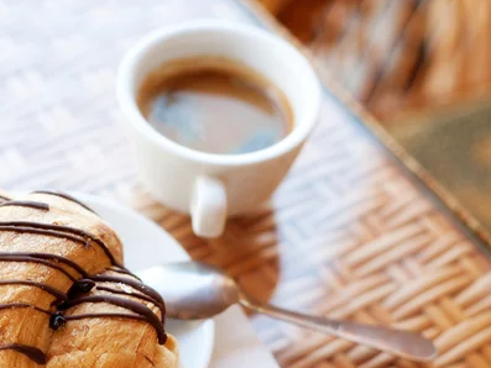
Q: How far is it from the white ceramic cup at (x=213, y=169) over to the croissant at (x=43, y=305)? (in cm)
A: 11.1 cm
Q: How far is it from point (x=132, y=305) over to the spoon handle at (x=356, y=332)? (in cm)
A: 12.3 cm
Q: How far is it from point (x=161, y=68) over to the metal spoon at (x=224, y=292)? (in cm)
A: 12.8 cm
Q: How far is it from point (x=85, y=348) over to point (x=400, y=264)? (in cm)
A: 19.1 cm
